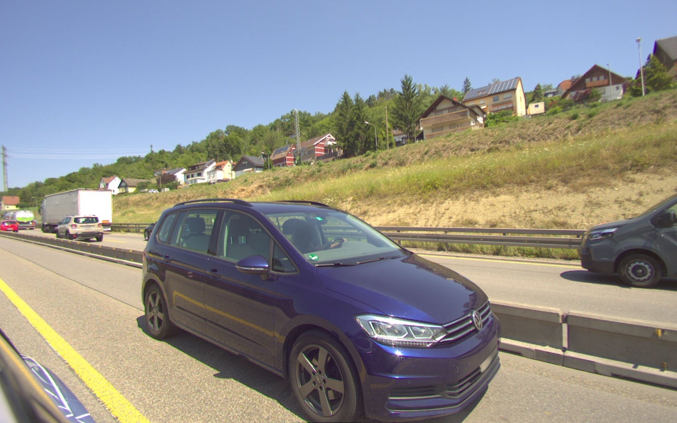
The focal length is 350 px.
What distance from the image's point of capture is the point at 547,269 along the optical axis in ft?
28.9

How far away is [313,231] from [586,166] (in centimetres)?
1673

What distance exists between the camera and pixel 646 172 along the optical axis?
14.4 meters

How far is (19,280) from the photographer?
852 centimetres

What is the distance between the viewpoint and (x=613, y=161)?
15.6 meters

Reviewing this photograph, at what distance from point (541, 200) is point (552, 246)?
6.21 m

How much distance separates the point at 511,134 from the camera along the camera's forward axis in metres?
35.0

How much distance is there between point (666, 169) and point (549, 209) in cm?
450

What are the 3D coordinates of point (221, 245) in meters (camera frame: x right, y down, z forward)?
(-1.76, 0.53, 5.52)

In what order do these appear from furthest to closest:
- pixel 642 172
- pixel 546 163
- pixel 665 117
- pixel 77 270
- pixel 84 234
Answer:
pixel 665 117
pixel 84 234
pixel 546 163
pixel 642 172
pixel 77 270

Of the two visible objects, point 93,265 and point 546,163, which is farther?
point 546,163

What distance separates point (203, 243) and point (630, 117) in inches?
1406

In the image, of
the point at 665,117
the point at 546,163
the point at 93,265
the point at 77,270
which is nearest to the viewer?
the point at 77,270

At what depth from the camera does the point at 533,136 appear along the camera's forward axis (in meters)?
33.1

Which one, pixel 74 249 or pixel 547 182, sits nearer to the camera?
pixel 74 249

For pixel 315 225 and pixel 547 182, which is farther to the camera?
pixel 547 182

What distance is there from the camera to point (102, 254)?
41.9 feet

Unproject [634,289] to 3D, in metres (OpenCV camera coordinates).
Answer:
(5.51, 1.41, 6.43)

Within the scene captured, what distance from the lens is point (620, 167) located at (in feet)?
49.9

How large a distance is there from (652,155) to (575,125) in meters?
18.7

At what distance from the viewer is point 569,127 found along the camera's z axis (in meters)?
31.3

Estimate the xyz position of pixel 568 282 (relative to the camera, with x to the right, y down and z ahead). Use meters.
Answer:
(4.84, 1.45, 7.23)

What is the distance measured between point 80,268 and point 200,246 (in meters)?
8.66
